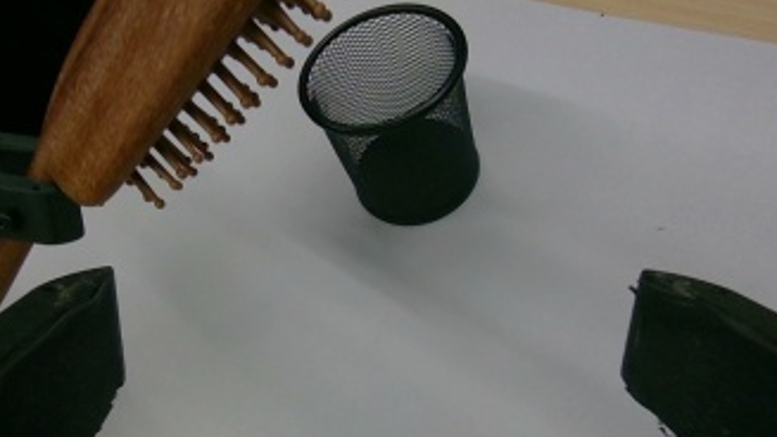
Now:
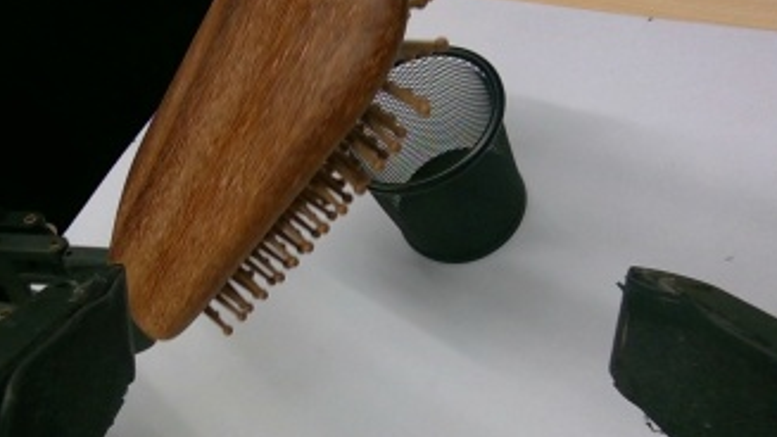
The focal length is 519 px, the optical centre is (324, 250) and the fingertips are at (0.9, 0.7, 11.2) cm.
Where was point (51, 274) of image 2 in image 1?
out of view
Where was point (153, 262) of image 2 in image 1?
[80, 122]
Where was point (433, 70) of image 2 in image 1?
[400, 27]
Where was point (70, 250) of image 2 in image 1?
out of view
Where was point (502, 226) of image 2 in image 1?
[455, 191]
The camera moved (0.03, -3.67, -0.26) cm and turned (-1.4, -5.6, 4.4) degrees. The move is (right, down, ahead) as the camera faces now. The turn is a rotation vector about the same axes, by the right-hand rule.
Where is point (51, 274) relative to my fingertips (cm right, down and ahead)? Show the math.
Same point in image 1: out of view, so can't triangulate
Estimated depth ≈ 21.1 cm
Right of the camera = (x - centre x) * depth / focal length = (51 - 324) * 21.1 / 519 = -11.1 cm
Down from the camera = (y - centre y) * depth / focal length = (274 - 250) * 21.1 / 519 = 1.0 cm
Offset = (right, down, depth) - fingertips = (-11.1, 1.0, 21.1) - (0.9, 0.7, 11.2) = (-12.0, 0.3, 9.9) cm
Between the fingers? no
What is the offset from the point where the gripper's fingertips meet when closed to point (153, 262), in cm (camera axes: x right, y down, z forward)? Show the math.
Same point in image 1: (80, 122)
Lens distortion: small
With the camera's turn undone = (80, 122) rotated by (1.4, 5.6, -4.4) degrees = (129, 131)
Parallax in y = 131 - 262 = -131 px
Pixels from centre = 131 - 250 = -119 px
Depth = (focal length * move down - pixels from centre * move ahead) / parallax = (519 * (-3.67) - (-119) * (-0.26)) / (-131) = (-1904.73 - 30.94) / (-131) = -1935.67 / (-131) = 14.8 cm
Right of the camera = (x - centre x) * depth / focal length = (153 - 324) * 14.8 / 519 = -4.9 cm
Down from the camera = (y - centre y) * depth / focal length = (262 - 250) * 14.8 / 519 = 0.3 cm
Offset = (right, down, depth) - fingertips = (-4.9, 0.3, 14.8) - (0.9, 0.7, 11.2) = (-5.8, -0.4, 3.6) cm
Between the fingers? no
